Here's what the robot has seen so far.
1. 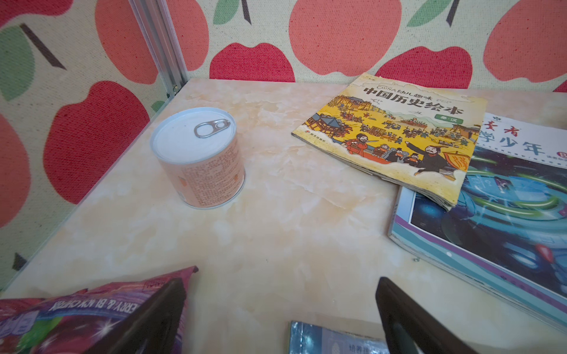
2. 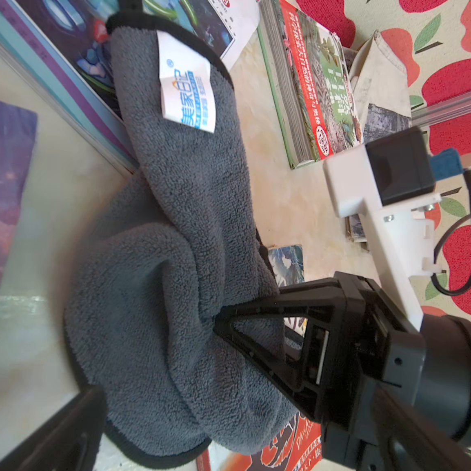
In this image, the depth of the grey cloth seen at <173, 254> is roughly 12.9 centimeters.
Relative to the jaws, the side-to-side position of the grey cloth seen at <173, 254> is 3.1 centimeters to the left.
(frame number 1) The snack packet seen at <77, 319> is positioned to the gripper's left.
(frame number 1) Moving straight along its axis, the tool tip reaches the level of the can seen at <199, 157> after 8.4 centimeters.
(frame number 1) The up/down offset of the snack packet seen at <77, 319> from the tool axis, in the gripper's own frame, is 3.6 centimeters down.
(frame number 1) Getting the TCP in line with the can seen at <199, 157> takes 6.4 centimeters to the left and 2.8 centimeters up.
